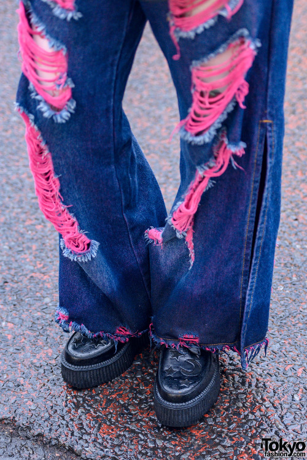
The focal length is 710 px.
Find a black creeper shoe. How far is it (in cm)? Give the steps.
Pixel: (97, 359)
Opposite edges: (61, 368), (147, 343)
Size in pixels = √((147 − 61)² + (368 − 343)²) = 90 px
Physical size ≈ 15.9 cm
Distance = focal length × physical size / size in pixels = 710 × 15.9 / 90 = 125.4 cm
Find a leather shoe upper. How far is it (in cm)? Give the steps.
Pixel: (185, 373)
Opposite edges: (158, 389), (213, 354)
Size in pixels = √((213 − 158)² + (389 − 354)²) = 65 px
Physical size ≈ 11.1 cm
Distance = focal length × physical size / size in pixels = 710 × 11.1 / 65 = 121.2 cm
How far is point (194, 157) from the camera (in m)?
1.047
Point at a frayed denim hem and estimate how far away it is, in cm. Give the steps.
Pixel: (213, 348)
Opposite edges: (149, 337), (266, 354)
Size in pixels = √((266 − 149)² + (354 − 337)²) = 118 px
Physical size ≈ 20.2 cm
Distance = focal length × physical size / size in pixels = 710 × 20.2 / 118 = 121.5 cm
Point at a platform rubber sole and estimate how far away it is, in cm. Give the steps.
Pixel: (104, 367)
Opposite edges: (66, 381), (148, 342)
Size in pixels = √((148 − 66)² + (381 − 342)²) = 91 px
Physical size ≈ 16.3 cm
Distance = focal length × physical size / size in pixels = 710 × 16.3 / 91 = 127.2 cm
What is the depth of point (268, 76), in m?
1.015
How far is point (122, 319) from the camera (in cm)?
125.6
